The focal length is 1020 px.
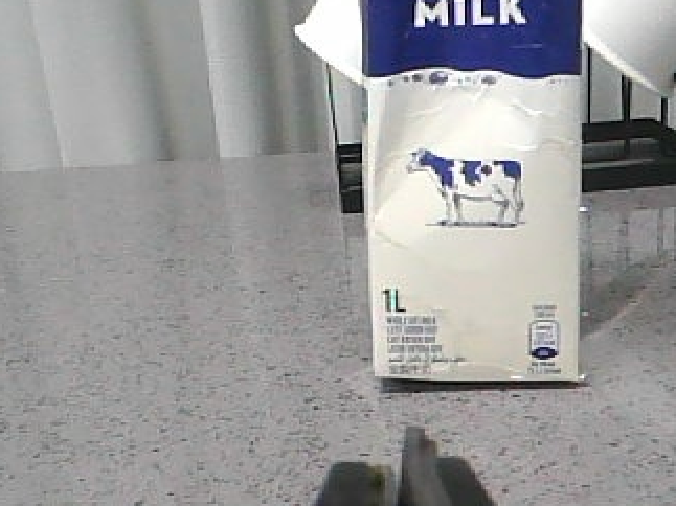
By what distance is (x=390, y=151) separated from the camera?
344 mm

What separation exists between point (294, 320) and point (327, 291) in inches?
1.53

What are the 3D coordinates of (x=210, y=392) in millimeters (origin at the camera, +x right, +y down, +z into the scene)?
(-48, 53, 391)

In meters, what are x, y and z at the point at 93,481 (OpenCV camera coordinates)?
(-0.079, 0.074, 0.335)

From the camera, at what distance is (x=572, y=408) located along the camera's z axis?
0.347m

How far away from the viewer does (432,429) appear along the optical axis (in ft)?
1.126

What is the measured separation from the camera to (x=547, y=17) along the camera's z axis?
1.058 feet

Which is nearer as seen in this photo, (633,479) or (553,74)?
(633,479)

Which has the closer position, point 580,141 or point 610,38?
point 580,141

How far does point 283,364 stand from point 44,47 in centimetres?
45.9

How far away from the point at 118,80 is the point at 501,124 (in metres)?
0.509

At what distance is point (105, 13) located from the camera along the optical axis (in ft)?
2.523

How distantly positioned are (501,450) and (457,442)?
0.015 m

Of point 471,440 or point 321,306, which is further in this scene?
point 321,306

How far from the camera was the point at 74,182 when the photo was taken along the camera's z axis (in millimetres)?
751

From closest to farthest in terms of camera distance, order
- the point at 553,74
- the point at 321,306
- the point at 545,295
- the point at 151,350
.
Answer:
the point at 553,74
the point at 545,295
the point at 151,350
the point at 321,306

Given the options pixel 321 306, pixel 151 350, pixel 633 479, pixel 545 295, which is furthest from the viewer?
pixel 321 306

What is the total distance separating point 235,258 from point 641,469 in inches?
11.50

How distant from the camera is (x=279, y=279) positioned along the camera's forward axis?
0.511 m

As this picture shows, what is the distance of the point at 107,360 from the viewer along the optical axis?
1.418 feet

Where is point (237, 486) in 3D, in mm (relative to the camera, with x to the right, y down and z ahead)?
(-32, 73, 322)

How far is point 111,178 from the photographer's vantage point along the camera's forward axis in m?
0.755

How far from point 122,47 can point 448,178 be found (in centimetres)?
49.4
